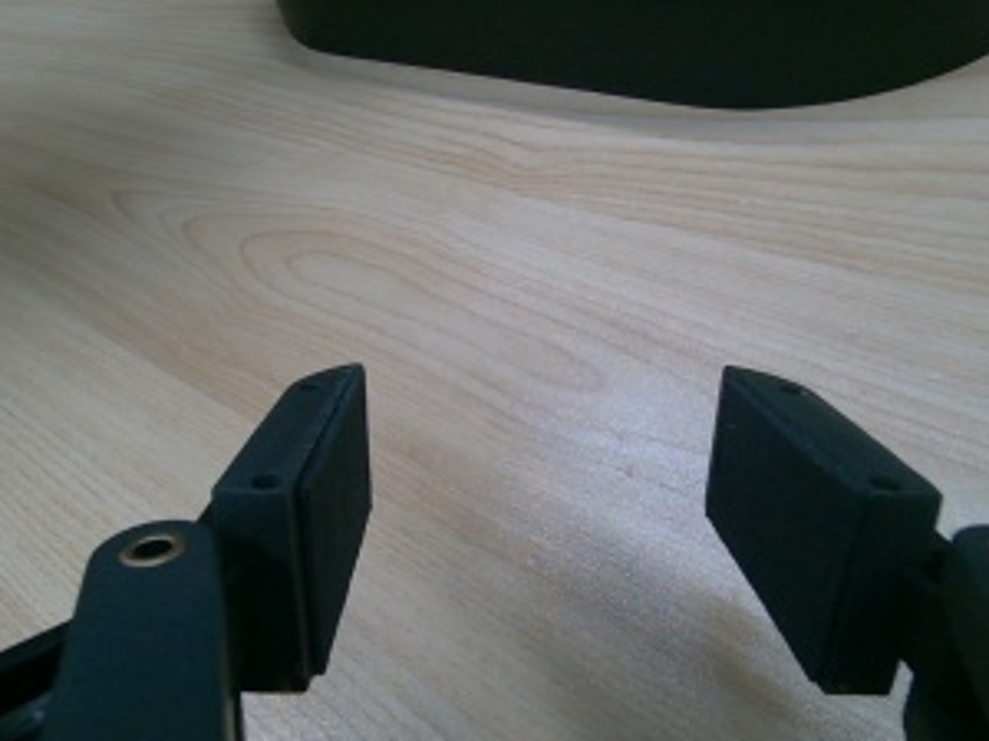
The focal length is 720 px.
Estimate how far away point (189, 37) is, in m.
0.317
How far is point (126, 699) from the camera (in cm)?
5.0
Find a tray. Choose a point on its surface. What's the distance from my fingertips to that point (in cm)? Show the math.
Where the fingertips would meet: pixel (540, 436), depth ~ 11.2 cm
Tray: pixel (677, 44), depth ~ 18.8 cm
Forward = object depth - fingertip depth = 18.8 - 11.2 = 7.6 cm
Right of the fingertips ~ 4.2 cm
Down from the fingertips ~ -9.9 cm
Straight-line distance = sqrt(forward**2 + right**2 + down**2) = sqrt(7.6**2 + 4.2**2 + (-9.9)**2) = 13.2 cm
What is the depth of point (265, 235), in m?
0.214
